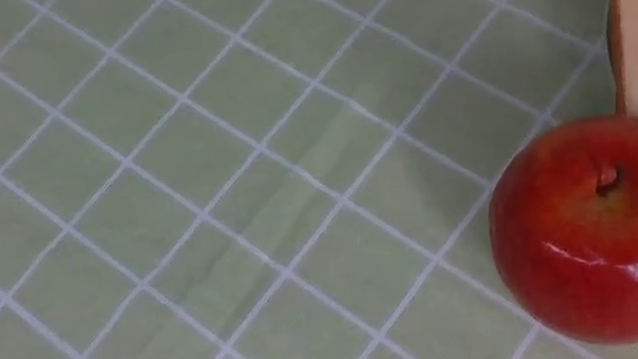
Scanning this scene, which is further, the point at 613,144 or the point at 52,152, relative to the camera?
the point at 52,152

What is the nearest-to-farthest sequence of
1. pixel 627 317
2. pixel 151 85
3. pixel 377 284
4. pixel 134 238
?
pixel 627 317 < pixel 377 284 < pixel 134 238 < pixel 151 85

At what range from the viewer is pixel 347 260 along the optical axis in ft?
1.467

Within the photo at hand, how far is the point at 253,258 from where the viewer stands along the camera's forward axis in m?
0.456

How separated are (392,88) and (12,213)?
184 mm

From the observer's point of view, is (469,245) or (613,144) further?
(469,245)

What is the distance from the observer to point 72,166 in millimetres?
496

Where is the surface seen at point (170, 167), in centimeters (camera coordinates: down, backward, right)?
(-0.5, -48.5, -6.8)

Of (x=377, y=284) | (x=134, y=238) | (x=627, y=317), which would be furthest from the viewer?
(x=134, y=238)

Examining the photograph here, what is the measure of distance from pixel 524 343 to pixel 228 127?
16.6 cm

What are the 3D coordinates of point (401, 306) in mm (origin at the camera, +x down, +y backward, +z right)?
(51, -433, 34)

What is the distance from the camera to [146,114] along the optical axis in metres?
0.502

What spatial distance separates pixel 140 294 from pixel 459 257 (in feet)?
0.449

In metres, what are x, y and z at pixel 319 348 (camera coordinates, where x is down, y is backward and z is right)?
(0.068, -0.431, 0.000)

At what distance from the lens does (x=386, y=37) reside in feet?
1.631

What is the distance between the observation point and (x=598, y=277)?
14.08 inches

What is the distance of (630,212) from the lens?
360mm

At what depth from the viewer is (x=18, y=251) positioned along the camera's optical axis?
1.574ft

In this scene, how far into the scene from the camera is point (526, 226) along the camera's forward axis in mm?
367

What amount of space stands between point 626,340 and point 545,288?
3.5 centimetres

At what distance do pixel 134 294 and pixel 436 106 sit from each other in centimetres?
15.6

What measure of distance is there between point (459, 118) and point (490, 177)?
3.3cm

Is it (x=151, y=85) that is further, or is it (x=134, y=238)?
(x=151, y=85)
